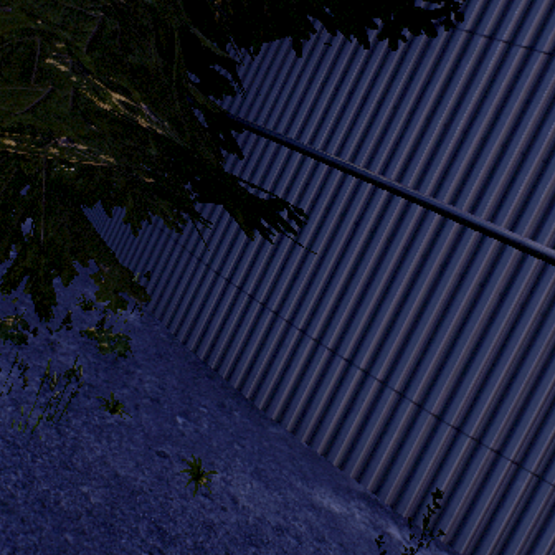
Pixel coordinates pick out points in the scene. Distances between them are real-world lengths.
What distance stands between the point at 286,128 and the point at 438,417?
135 inches

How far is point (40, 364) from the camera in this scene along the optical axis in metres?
4.68

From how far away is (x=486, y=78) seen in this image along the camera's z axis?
17.0 feet

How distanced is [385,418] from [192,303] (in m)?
2.57

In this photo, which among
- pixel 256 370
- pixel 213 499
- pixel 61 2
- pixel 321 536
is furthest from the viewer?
pixel 256 370

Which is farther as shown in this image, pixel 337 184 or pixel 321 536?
pixel 337 184

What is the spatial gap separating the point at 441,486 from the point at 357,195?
2850 millimetres

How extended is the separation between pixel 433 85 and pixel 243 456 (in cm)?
405

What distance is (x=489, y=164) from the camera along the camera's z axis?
5.22m

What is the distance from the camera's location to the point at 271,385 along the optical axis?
6.09 m

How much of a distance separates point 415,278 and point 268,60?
10.8 feet

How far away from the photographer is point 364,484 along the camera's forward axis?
5749 millimetres

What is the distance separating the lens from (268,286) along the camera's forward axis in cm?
618

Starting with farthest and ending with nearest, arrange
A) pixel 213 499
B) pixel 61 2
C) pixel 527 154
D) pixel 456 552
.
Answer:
pixel 456 552, pixel 527 154, pixel 213 499, pixel 61 2

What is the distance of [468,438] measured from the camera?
5.43 meters

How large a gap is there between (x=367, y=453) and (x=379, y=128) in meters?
3.30

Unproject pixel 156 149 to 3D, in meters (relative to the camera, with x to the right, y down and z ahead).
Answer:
(-1.12, -1.20, 4.66)

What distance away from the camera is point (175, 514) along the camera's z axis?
3.94 meters

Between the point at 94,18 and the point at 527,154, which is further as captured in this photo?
the point at 527,154

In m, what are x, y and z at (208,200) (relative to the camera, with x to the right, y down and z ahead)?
(-0.89, -1.02, 6.70)

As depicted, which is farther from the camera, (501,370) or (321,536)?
(501,370)

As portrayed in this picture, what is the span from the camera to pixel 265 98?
21.1ft

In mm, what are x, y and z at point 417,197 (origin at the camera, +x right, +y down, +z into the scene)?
(1387, -851, 5419)
